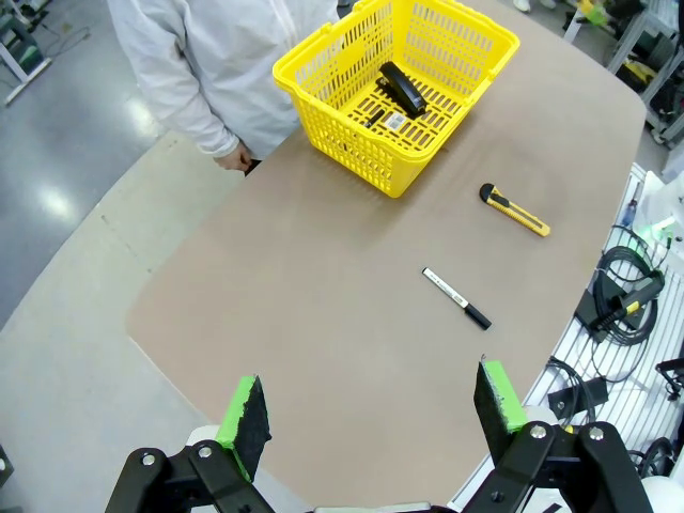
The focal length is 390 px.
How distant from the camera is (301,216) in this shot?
63.2cm

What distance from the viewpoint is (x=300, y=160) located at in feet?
2.18

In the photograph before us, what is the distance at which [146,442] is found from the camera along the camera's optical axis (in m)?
1.29

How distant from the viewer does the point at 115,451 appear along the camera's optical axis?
1.27 meters

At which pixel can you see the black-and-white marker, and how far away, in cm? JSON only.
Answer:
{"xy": [456, 298], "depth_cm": 58.1}

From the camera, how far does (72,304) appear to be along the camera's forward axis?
1.47 m

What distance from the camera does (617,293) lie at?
2.379 feet

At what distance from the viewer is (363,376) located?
1.816ft

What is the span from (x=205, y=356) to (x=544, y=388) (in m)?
0.64

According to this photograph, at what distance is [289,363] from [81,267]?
1.49 m

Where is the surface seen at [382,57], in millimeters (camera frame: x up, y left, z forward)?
(401, -80, 684)

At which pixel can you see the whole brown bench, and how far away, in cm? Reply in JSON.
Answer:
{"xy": [322, 320], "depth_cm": 58.0}

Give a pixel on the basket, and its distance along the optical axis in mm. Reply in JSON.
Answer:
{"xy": [397, 91], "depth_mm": 667}

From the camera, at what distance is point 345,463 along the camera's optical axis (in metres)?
0.51

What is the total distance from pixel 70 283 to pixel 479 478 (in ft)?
5.87

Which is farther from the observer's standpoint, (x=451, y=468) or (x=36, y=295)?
(x=36, y=295)

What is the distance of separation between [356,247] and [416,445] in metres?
0.32

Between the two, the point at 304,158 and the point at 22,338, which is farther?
the point at 22,338

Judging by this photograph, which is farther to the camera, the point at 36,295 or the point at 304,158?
the point at 36,295

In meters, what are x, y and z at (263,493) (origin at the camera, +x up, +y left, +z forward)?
(-0.847, 0.285, 1.222)
